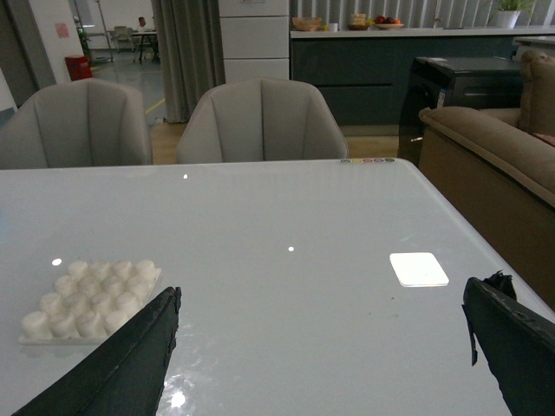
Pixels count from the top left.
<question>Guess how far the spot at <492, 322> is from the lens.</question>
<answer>about 8.7 cm</answer>
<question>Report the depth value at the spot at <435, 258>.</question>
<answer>about 54.3 cm</answer>
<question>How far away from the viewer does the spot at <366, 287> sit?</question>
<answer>about 48.9 cm</answer>
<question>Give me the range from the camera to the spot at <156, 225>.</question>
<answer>about 64.5 cm</answer>
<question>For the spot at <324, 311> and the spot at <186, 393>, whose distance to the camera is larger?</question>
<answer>the spot at <324, 311></answer>
